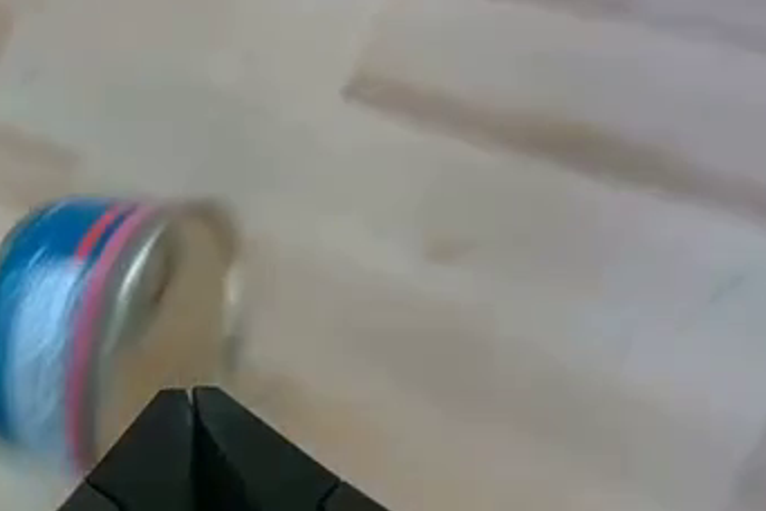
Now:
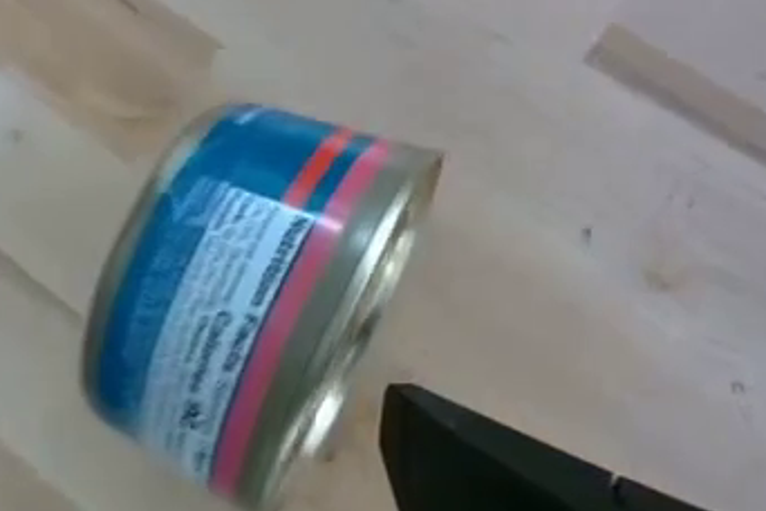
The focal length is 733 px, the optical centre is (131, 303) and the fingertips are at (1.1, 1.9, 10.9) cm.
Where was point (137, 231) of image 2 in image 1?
out of view
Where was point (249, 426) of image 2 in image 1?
[76, 433]
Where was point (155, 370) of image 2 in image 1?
[11, 409]
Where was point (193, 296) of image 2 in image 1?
[19, 349]
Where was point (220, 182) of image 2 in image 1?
[26, 266]
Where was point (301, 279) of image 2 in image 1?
[81, 319]
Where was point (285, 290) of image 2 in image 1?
[73, 330]
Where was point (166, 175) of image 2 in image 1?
out of view
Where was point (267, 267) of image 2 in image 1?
[59, 317]
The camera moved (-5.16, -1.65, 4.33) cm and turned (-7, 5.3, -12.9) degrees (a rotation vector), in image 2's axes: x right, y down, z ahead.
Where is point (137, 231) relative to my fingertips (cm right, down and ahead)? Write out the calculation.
Same point in image 1: out of view, so can't triangulate
Depth by eye ≈ 13.1 cm
Right of the camera = (x − centre x) × depth ÷ focal length = (137 − 131) × 13.1 ÷ 733 = 0.1 cm
Down from the camera = (y − centre y) × depth ÷ focal length = (231 − 303) × 13.1 ÷ 733 = -1.3 cm
Offset = (right, down, depth) − fingertips = (0.1, -1.3, 13.1) − (1.1, 1.9, 10.9) = (-1.0, -3.2, 2.2) cm
Between the fingers? no
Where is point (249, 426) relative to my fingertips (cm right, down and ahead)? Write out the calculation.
Same point in image 1: (76, 433)
Lens distortion: small
With the camera's turn undone = (76, 433) rotated by (7, -5.3, 12.9) degrees = (-9, 321)
Disparity in x = -9 − 249 = -258 px
Pixels from centre = -9 − 131 = -140 px
Depth = (focal length × move right − pixels from centre × move ahead) ÷ disparity = (733 × (-5.16) − (-140) × 4.33) ÷ (-258) = (-3782.28 − (-606.2)) ÷ (-258) = -3176.08 ÷ (-258) = 12.3 cm
Right of the camera = (x − centre x) × depth ÷ focal length = (249 − 131) × 12.3 ÷ 733 = 2.0 cm
Down from the camera = (y − centre y) × depth ÷ focal length = (426 − 303) × 12.3 ÷ 733 = 2.1 cm
Offset = (right, down, depth) − fingertips = (2.0, 2.1, 12.3) − (1.1, 1.9, 10.9) = (0.9, 0.2, 1.4) cm
Between the fingers? maybe
